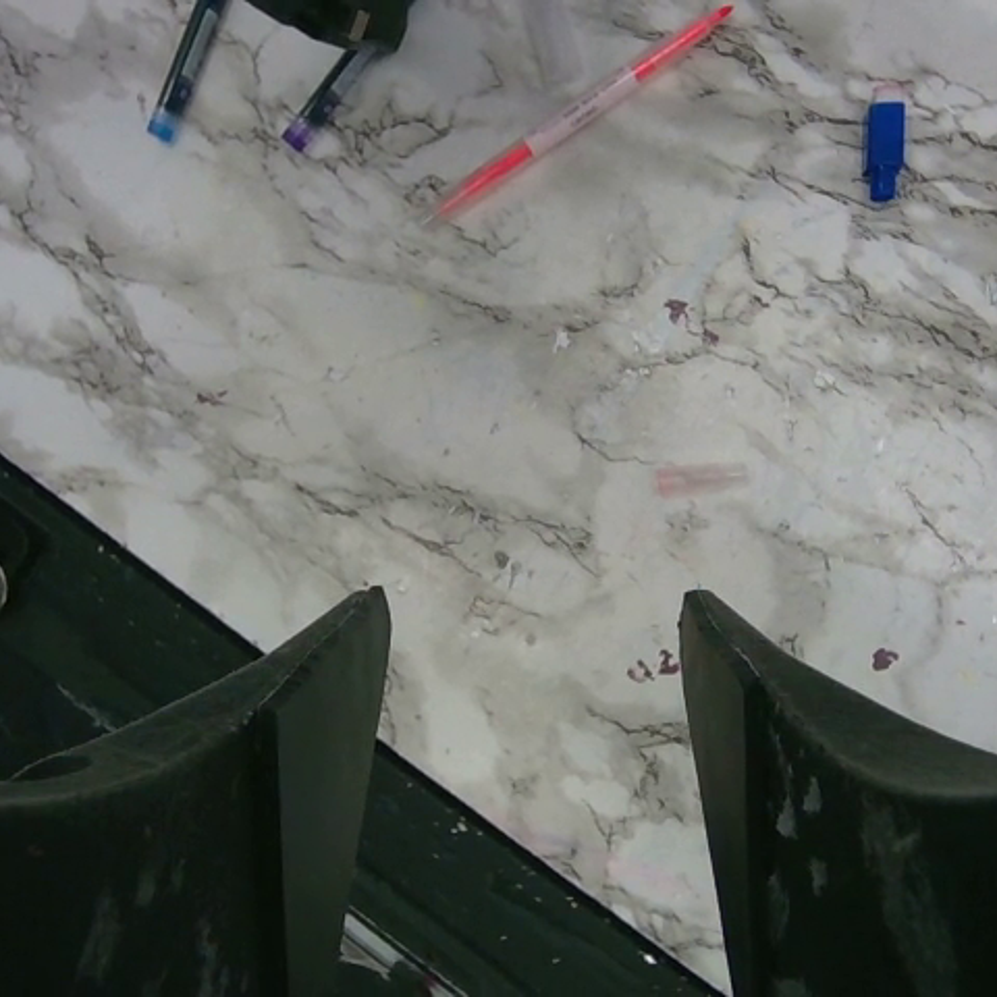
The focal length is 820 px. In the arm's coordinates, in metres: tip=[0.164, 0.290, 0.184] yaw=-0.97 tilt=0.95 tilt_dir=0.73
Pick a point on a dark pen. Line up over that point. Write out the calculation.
Dark pen: at (198, 32)
Going straight down, the gripper lands at: (625, 583)
Gap right in the picture: about -0.177 m
Gap up in the picture: about 0.237 m
Picture right, in the arm's axes = (cos(yaw), sin(yaw)) = (cos(-0.97), sin(-0.97)) = (0.565, -0.825)
Picture up, in the arm's axes = (-sin(yaw), cos(yaw)) = (0.825, 0.565)
Move = gap right * picture right + gap up * picture up = -0.177 * (0.565, -0.825) + 0.237 * (0.825, 0.565) = (0.096, 0.280) m
Goal = tip + move = (0.164, 0.290) + (0.096, 0.280) = (0.260, 0.570) m
Distance to move = sqrt(0.096^2 + 0.280^2) = 0.296 m
Already lined up (within 0.02 m)? 0.296 >= 0.02, so no
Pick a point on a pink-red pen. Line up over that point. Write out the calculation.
Pink-red pen: at (661, 57)
Going straight down, the gripper lands at: (625, 583)
Gap right in the picture: about 0.019 m
Gap up in the picture: about 0.203 m
Picture right, in the arm's axes = (cos(yaw), sin(yaw)) = (cos(-0.97), sin(-0.97)) = (0.565, -0.825)
Picture up, in the arm's axes = (-sin(yaw), cos(yaw)) = (0.825, 0.565)
Move = gap right * picture right + gap up * picture up = 0.019 * (0.565, -0.825) + 0.203 * (0.825, 0.565) = (0.178, 0.099) m
Goal = tip + move = (0.164, 0.290) + (0.178, 0.099) = (0.342, 0.389) m
Distance to move = sqrt(0.178^2 + 0.099^2) = 0.204 m
Already lined up (within 0.02 m)? 0.204 >= 0.02, so no
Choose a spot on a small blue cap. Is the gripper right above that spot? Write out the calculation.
Small blue cap: at (163, 125)
Going straight down, the gripper lands at: (625, 583)
Gap right in the picture: about -0.195 m
Gap up in the picture: about 0.198 m
Picture right, in the arm's axes = (cos(yaw), sin(yaw)) = (cos(-0.97), sin(-0.97)) = (0.565, -0.825)
Picture up, in the arm's axes = (-sin(yaw), cos(yaw)) = (0.825, 0.565)
Move = gap right * picture right + gap up * picture up = -0.195 * (0.565, -0.825) + 0.198 * (0.825, 0.565) = (0.053, 0.273) m
Goal = tip + move = (0.164, 0.290) + (0.053, 0.273) = (0.217, 0.563) m
Distance to move = sqrt(0.053^2 + 0.273^2) = 0.278 m
Lined up (within 0.02 m)? 0.278 >= 0.02, so no
